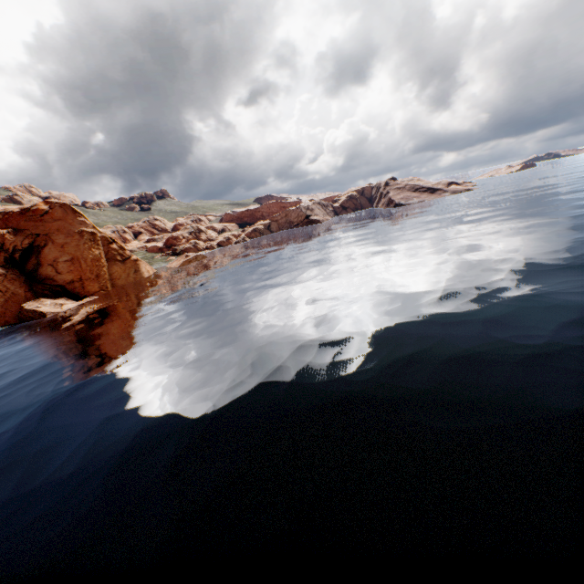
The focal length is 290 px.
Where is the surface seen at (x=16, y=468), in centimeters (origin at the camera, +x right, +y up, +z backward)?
(-1228, -788, -1303)

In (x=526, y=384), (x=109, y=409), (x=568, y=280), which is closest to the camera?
(x=526, y=384)

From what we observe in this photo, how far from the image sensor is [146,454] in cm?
1203

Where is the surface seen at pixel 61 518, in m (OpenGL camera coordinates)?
(-7.90, -7.77, -10.01)

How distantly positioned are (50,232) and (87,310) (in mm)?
22967

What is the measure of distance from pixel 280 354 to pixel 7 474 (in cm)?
1343

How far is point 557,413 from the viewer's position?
9695 mm

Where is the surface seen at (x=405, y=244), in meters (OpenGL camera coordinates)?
(15.72, 6.63, -40.41)

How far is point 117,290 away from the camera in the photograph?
57.8 m

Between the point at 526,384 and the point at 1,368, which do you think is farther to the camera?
the point at 1,368

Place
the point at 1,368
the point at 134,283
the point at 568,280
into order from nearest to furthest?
the point at 568,280
the point at 1,368
the point at 134,283

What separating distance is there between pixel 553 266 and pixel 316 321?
1797cm

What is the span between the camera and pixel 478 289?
2058cm

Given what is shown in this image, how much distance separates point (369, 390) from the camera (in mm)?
12859

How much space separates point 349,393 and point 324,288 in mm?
16438

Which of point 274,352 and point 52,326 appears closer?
point 274,352

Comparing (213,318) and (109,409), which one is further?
(213,318)

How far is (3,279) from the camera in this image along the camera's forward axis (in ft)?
159

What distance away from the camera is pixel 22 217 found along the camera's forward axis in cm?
5369

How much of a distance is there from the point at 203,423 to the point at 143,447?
2.54 m

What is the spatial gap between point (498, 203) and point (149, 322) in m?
66.4

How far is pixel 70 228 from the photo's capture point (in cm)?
5678

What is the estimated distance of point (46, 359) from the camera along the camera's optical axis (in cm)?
2670
